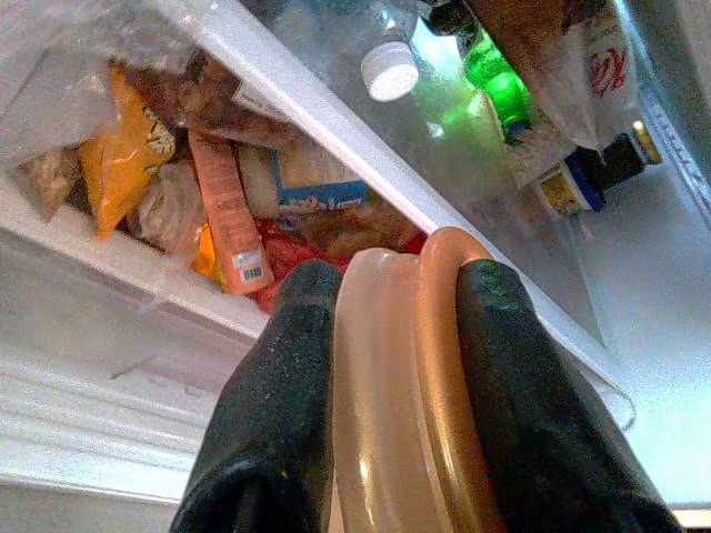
Q1. Pixel 376,404 is less than 0.11 m from camera, true?
A1. yes

Q2. How far does pixel 347,51 sit from pixel 449,283? No need to be exact. Tell me briefly.
A2. The distance is about 0.23 m.

Q3. Quick check: how far is pixel 376,404 from pixel 380,353? No need to be exact. Tell me briefly.
A3. Around 0.01 m, point to point.

Q4. Report the depth value at pixel 139,89. No need to be exact. Tell me briefly.
A4. 0.34 m, roughly.

Q5. Could you figure out which of pixel 380,353 and pixel 617,278 is farther away? Tell me briefly.
A5. Pixel 617,278 is further away.

